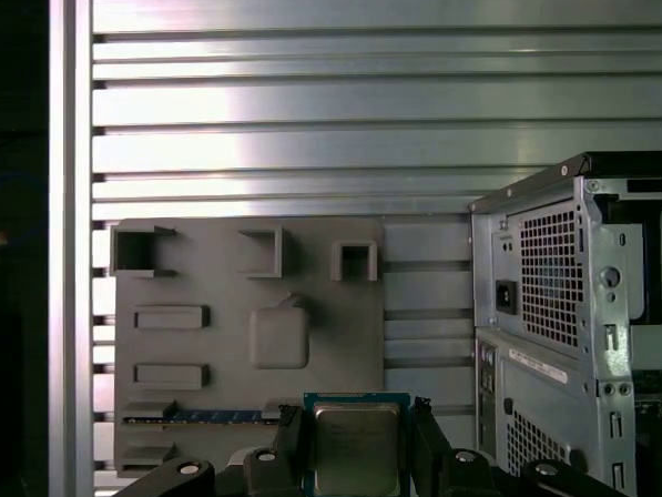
Is it the point at x=268, y=95 or the cpu seen at x=356, y=446 that's closer to the camera?
The cpu seen at x=356, y=446
Determine the distance from the point at x=418, y=0 to the cpu seen at x=356, y=446.
14.3 inches
Estimate the camera's range to the point at x=418, y=0.
14.7 inches
Do you think the point at x=58, y=38 or the point at x=8, y=48 is closer to the camera?
The point at x=58, y=38
For the log: distance between the point at x=8, y=48 and the point at x=613, y=16?
58.7 inches
Estimate depth: the point at x=298, y=162.
14.5 inches
How far from the camera would you say the point at x=61, y=102 is?
14.5 inches
So how far is the point at x=268, y=95 from the point at x=58, y=38?
7.4 inches
